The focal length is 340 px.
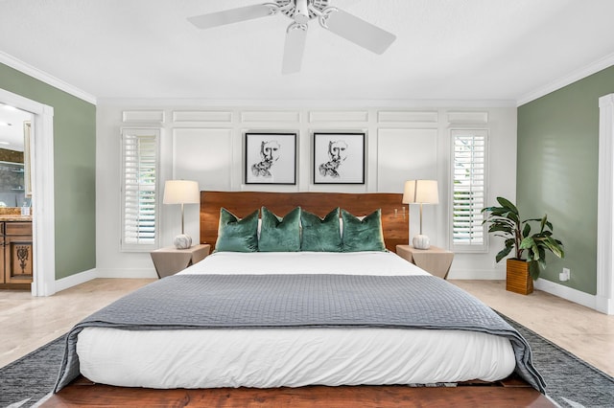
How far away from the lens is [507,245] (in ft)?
14.2

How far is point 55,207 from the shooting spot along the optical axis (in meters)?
4.19

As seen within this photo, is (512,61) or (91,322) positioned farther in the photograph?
(512,61)

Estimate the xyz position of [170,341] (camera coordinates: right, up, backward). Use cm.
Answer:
(-62, -62, -154)

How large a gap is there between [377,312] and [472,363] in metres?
0.47

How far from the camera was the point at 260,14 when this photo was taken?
2129mm

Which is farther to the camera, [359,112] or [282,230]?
[359,112]

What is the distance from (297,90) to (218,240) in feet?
7.15

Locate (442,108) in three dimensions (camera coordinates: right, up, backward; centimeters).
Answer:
(192, 135, -480)

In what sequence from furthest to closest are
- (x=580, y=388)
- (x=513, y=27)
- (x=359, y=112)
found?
(x=359, y=112)
(x=513, y=27)
(x=580, y=388)

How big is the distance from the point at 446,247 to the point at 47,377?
453 centimetres

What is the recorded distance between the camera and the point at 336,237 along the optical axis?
3818mm

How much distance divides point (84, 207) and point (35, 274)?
3.36 ft

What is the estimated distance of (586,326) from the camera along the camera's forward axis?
123 inches

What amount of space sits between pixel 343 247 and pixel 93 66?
337cm

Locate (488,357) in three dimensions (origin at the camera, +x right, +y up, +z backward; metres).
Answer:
(0.84, -0.71, -1.57)

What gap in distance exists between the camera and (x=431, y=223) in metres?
4.82

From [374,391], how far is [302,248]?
2327 mm

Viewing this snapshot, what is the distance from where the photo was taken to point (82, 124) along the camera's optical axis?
4629 millimetres

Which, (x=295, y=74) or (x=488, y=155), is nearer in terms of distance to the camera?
(x=295, y=74)

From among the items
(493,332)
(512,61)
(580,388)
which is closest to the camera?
(493,332)

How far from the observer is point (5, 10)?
8.52 feet

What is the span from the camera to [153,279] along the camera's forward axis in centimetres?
481
